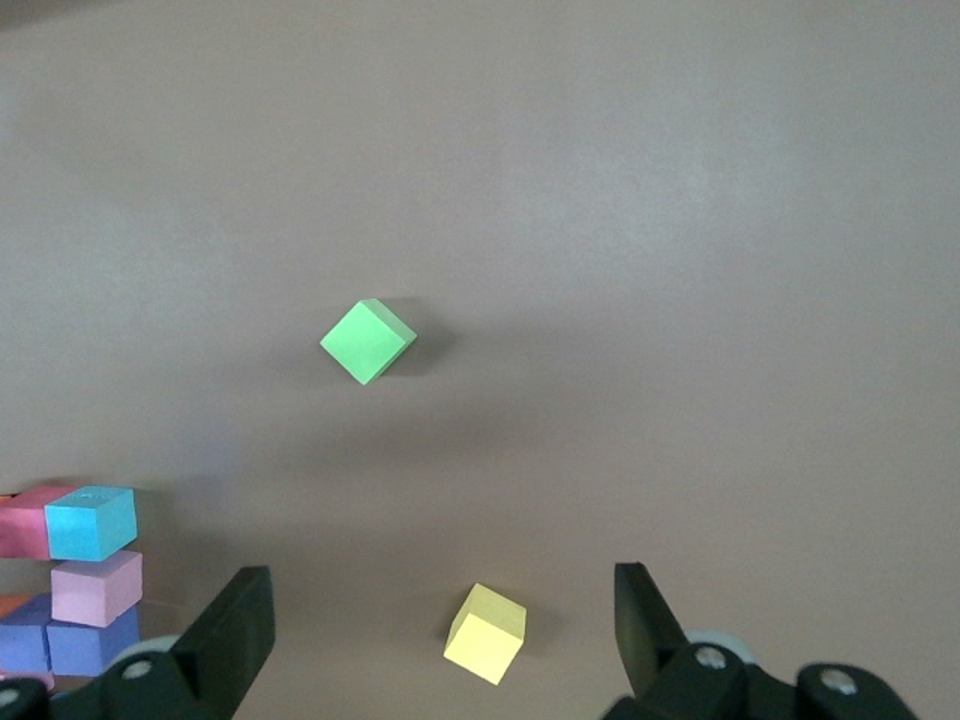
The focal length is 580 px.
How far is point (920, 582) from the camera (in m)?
0.593
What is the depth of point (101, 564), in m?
0.643
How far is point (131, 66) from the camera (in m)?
0.591
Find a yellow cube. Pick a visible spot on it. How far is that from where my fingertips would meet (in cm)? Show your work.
Where the fingertips would meet: at (445, 573), depth ~ 16.4 cm
Yellow cube: at (486, 633), depth ~ 59.1 cm
Ahead = object depth - fingertip depth = 59.1 - 16.4 = 42.7 cm
Right of the fingertips ~ 1.4 cm
Down from the fingertips ~ 21.8 cm
Distance = sqrt(ahead**2 + right**2 + down**2) = sqrt(42.7**2 + 1.4**2 + 21.8**2) = 48.0 cm
